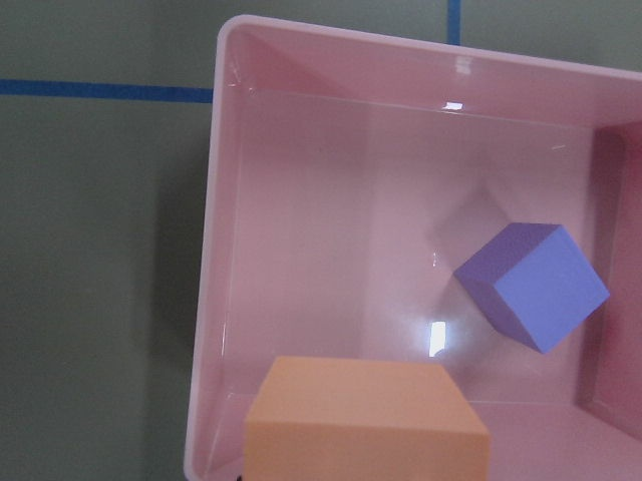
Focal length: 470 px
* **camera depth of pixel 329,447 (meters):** 0.108
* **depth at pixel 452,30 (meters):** 0.344
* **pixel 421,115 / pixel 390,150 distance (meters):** 0.035
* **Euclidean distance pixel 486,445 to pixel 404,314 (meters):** 0.250
